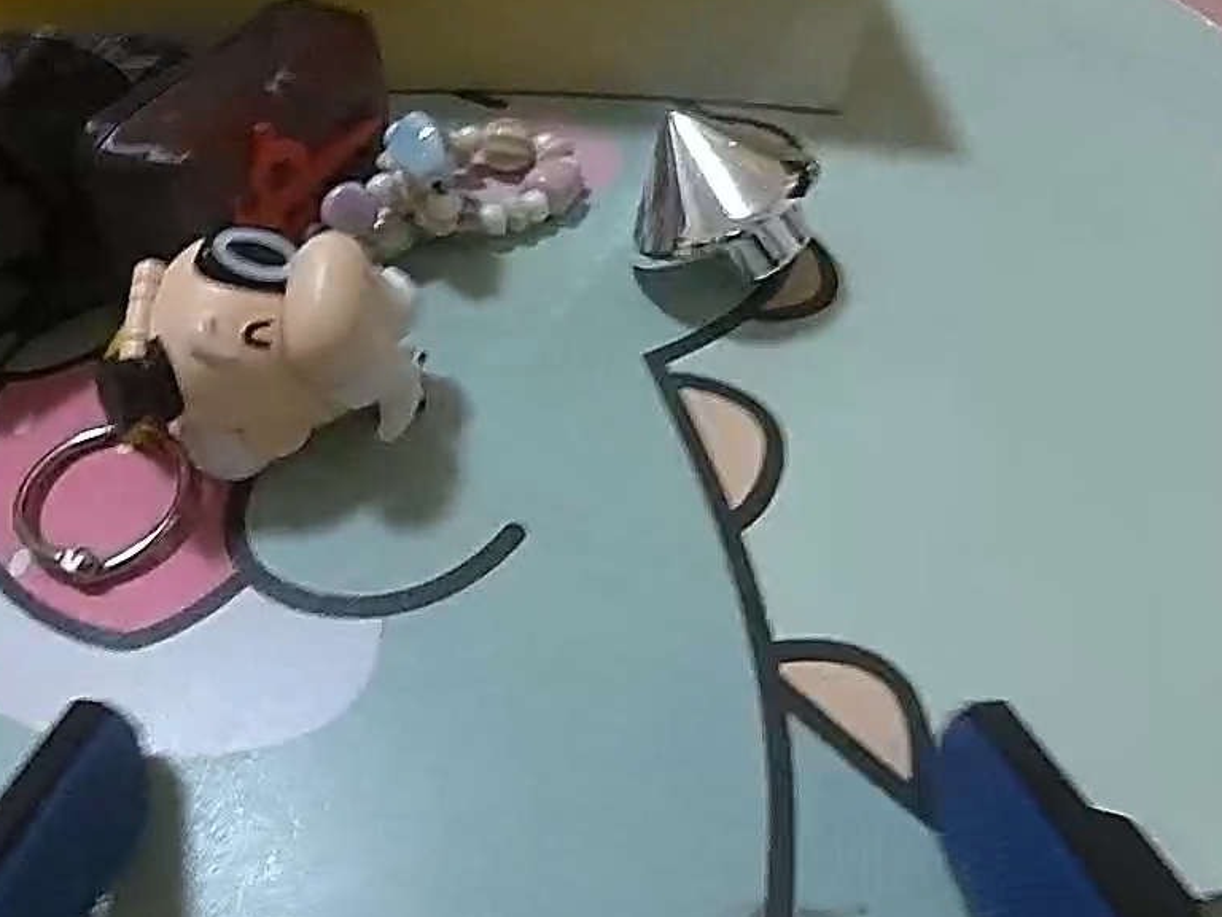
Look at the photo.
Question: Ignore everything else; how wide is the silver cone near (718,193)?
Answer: Close to 2.7 cm.

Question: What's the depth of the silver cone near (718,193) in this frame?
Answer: Roughly 15.6 cm.

